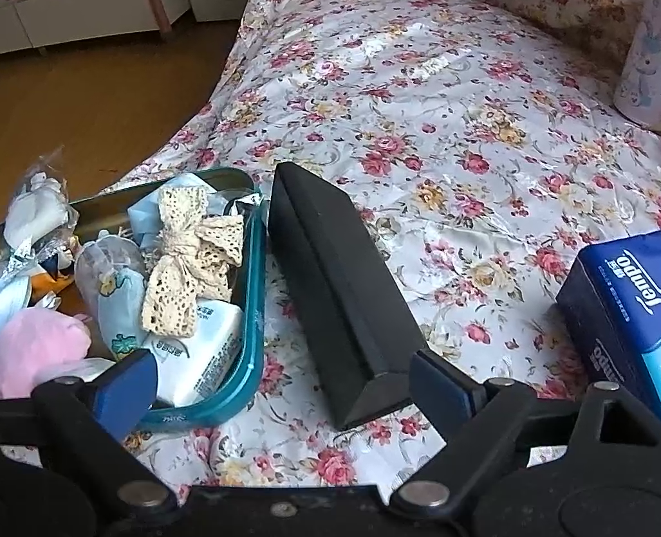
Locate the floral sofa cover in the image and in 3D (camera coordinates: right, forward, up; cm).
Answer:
(468, 123), at (12.6, 40.8, 12.8)

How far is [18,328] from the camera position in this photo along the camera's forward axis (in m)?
0.267

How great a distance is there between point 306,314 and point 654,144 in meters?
0.364

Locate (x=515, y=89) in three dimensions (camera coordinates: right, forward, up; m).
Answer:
(0.192, 0.440, 0.178)

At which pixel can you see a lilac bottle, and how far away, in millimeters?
(660, 34), 325 millimeters

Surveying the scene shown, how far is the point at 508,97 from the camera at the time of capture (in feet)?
1.417

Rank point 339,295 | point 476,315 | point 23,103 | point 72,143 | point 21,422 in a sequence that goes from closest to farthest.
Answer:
point 21,422 → point 339,295 → point 476,315 → point 72,143 → point 23,103

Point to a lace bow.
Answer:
(190,258)

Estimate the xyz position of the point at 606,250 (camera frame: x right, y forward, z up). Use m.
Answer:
(0.159, 0.244, 0.008)

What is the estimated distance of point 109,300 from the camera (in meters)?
0.261

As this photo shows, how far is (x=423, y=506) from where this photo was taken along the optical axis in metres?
0.056

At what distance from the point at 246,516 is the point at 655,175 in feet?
1.430

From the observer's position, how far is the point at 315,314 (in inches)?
10.47

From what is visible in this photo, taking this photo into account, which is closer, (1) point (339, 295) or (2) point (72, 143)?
(1) point (339, 295)

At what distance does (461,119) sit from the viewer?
16.17 inches

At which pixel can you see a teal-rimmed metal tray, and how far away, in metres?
(255,304), 0.278 metres

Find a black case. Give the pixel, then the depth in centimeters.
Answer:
[333, 285], 24.4 centimeters

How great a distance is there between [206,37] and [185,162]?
1.092 meters

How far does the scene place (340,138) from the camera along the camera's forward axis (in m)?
0.410

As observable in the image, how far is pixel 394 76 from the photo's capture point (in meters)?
0.462

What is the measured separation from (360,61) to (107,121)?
3.191 feet

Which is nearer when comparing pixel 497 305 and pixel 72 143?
pixel 497 305

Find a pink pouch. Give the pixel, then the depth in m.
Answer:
[36,342], 0.260 m
